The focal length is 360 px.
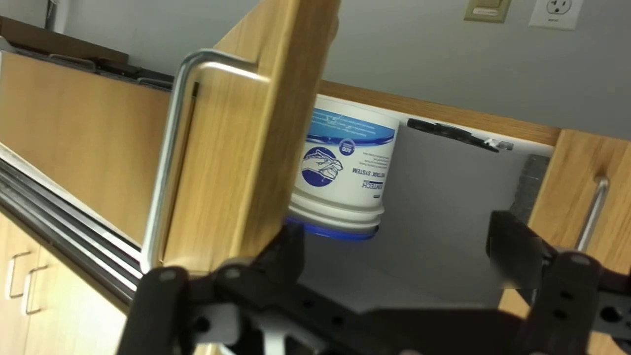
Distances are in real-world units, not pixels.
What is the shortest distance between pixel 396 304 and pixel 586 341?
64.6cm

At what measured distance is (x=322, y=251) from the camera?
746mm

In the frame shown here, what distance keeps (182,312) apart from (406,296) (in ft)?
2.116

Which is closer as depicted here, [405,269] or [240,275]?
[240,275]

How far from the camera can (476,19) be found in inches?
26.79

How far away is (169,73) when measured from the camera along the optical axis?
1087 millimetres

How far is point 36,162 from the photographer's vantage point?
387 millimetres

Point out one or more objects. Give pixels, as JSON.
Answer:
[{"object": "cabinet door", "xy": [257, 132]}]

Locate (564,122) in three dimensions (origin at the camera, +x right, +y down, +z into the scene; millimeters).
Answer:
(418, -95, 611)

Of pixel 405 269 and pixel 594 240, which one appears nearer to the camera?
pixel 594 240

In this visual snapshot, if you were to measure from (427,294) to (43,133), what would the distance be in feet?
2.044

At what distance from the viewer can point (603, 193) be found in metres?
0.297

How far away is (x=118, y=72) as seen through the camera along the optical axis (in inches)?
45.27

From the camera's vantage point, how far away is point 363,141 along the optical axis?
0.507 m

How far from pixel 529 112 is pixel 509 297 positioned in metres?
0.440

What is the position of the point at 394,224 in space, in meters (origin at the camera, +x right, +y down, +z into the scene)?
(0.147, 0.088, 0.688)

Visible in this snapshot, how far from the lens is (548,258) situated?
0.403 feet

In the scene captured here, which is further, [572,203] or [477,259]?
[477,259]
